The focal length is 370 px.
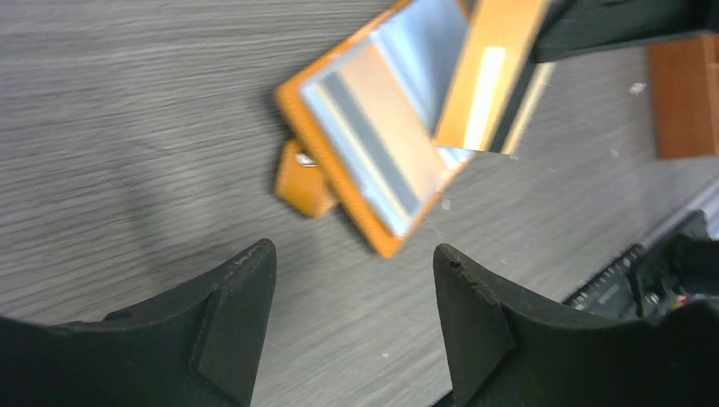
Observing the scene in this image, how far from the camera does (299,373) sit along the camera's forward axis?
0.180m

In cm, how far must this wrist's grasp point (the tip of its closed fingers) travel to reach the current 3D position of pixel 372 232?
4.1

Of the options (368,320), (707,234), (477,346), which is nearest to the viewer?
(477,346)

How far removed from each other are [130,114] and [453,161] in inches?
6.65

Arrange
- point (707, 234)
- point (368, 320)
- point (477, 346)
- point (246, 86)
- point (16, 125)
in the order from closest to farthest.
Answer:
point (477, 346)
point (16, 125)
point (246, 86)
point (368, 320)
point (707, 234)

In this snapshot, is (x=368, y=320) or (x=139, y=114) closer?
(x=139, y=114)

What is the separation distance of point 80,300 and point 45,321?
12 mm

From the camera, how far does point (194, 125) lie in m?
0.157

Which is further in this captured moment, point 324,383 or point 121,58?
point 324,383

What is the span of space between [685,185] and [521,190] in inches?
12.93

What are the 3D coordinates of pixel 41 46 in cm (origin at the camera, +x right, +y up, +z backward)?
(-11.4, 5.7, -13.0)

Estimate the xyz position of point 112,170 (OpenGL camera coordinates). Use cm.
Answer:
(-9.6, 1.4, -14.1)

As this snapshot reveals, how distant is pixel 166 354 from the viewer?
0.212ft

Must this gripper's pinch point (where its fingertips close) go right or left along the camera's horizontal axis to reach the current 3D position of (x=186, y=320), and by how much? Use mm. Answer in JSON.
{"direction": "left", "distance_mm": 32}

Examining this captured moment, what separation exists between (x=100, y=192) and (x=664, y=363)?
0.167 m

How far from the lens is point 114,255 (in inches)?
5.54

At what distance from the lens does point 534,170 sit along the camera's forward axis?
283mm

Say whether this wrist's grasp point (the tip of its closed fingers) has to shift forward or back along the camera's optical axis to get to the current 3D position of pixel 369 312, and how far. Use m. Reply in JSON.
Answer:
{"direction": "forward", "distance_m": 0.052}

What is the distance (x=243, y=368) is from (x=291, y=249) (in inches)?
3.03

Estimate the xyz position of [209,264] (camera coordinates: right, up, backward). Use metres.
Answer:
(-0.065, -0.025, -0.159)

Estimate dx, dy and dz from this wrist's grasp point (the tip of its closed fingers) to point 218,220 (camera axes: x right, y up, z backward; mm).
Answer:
(-60, 11, -12)

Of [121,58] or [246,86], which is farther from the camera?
[246,86]

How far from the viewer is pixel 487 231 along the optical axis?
25.3 cm

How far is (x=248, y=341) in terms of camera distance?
11.0 centimetres

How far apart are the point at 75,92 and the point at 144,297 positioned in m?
0.082

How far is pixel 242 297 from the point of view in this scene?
0.105 metres

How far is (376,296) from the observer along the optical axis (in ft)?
0.669
